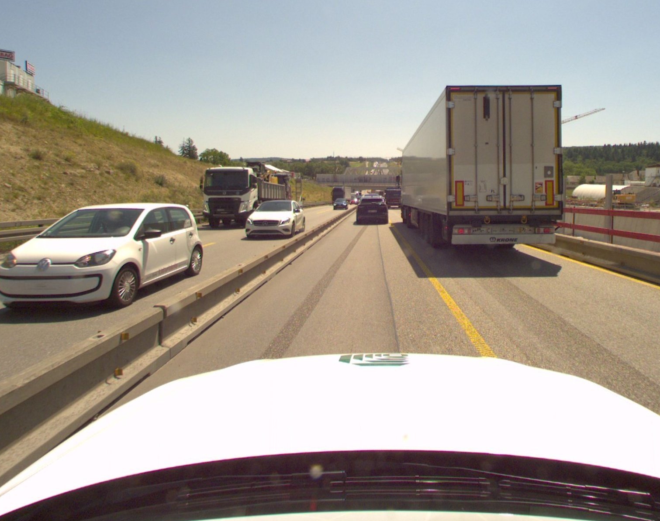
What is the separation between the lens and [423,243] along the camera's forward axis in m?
13.3

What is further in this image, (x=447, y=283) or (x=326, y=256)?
(x=326, y=256)

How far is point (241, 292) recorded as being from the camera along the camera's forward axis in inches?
257

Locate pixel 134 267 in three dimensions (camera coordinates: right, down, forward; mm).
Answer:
(-2836, 66, 6655)

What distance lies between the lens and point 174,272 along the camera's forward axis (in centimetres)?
776

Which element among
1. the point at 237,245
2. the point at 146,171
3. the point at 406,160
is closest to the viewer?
the point at 237,245

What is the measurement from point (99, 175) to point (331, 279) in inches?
1011

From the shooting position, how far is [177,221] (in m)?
8.31

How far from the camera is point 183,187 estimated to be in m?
38.1

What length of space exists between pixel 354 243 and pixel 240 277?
24.6 feet

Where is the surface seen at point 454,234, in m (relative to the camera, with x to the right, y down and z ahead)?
(2.76, -0.55, 9.11)

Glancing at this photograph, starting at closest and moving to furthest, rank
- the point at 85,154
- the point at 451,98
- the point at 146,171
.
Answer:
the point at 451,98
the point at 85,154
the point at 146,171

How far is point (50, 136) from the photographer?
28.8 meters

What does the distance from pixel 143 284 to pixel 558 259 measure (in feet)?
28.2

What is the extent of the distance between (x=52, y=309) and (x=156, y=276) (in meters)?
1.38

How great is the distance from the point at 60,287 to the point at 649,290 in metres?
8.88

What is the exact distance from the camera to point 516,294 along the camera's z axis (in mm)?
6431

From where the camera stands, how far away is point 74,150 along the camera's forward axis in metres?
29.2

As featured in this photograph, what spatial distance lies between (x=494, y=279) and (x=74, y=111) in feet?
128

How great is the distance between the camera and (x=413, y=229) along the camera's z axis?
1912cm

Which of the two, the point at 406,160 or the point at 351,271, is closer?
the point at 351,271

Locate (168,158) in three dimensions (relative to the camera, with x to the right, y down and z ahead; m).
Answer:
(-16.48, -10.56, 44.71)

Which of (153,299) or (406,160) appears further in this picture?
(406,160)
